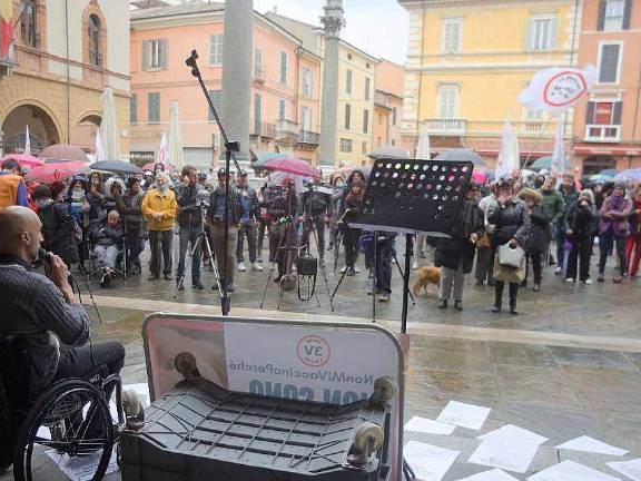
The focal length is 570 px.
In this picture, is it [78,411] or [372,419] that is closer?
[372,419]

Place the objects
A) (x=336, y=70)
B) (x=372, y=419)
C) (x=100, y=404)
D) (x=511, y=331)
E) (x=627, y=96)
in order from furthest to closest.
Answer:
(x=627, y=96), (x=336, y=70), (x=511, y=331), (x=100, y=404), (x=372, y=419)

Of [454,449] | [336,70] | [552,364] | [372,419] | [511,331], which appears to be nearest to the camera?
[372,419]

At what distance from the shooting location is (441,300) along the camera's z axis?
7.27 m

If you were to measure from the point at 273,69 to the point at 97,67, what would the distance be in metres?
15.1

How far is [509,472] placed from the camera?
3165 millimetres

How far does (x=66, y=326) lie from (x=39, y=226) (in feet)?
1.75

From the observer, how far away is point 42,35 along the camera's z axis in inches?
737

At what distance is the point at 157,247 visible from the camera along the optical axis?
812 cm

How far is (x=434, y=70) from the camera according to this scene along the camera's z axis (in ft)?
104

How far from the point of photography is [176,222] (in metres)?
8.56

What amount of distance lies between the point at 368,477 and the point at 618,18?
3267 centimetres

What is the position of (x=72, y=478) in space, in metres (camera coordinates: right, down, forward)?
(-1.26, 1.21, 2.81)

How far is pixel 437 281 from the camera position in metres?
7.65

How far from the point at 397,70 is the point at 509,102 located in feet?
97.8

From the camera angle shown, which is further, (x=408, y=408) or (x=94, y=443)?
(x=408, y=408)

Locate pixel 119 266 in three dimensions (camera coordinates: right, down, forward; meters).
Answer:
(-3.01, 0.39, 8.31)

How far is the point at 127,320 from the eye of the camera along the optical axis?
582 centimetres

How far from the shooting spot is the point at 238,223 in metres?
7.86

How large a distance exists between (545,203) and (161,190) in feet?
18.5

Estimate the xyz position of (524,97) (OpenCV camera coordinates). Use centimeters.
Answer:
(424, -298, 1208)

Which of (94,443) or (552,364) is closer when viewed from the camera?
(94,443)

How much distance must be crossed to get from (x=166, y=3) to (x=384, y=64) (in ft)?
83.7
